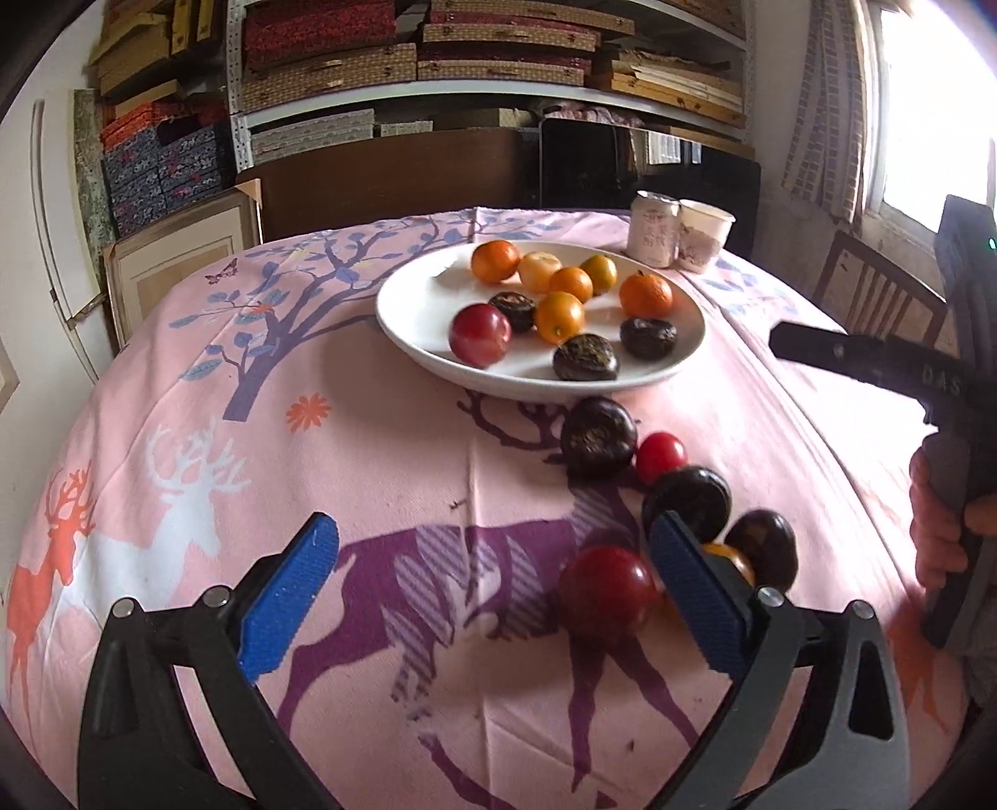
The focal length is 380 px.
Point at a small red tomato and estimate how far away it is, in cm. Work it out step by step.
Position in the image: (479, 330)
Opposite edges: (451, 325), (508, 344)
Span in pixels = √((508 - 451)² + (344 - 325)²) = 60 px
Real span ≈ 3.7 cm
Distance from the camera = focal length · real span / span in pixels = 380 · 3.7 / 60 = 23.4 cm
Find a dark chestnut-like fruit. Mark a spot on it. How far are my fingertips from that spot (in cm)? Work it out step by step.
Where the fingertips would meet: pixel (492, 510), depth ≈ 13.1 cm
Dark chestnut-like fruit: pixel (600, 431), depth ≈ 19.0 cm
Ahead = object depth - fingertip depth = 19.0 - 13.1 = 5.9 cm
Right of the fingertips ≈ 5.5 cm
Down from the fingertips ≈ -2.4 cm
Straight-line distance = √(ahead² + right² + down²) = √(5.9² + 5.5² + (-2.4)²) = 8.4 cm
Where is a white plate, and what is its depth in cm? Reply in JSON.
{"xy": [420, 299], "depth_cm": 31.0}
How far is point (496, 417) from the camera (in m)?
0.228
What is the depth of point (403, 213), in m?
1.042
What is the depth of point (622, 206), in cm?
109.7
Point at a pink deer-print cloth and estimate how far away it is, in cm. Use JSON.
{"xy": [261, 403], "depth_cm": 23.5}
